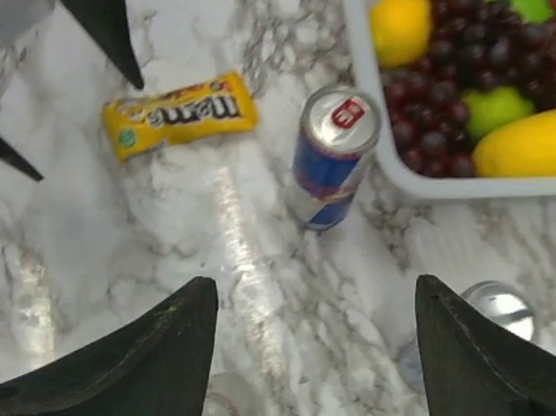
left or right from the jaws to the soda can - Right.
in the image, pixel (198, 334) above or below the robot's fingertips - Below.
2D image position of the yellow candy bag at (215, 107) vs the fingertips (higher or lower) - Higher.
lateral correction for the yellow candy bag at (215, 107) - Left by 94mm.
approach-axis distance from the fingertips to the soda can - 191mm.
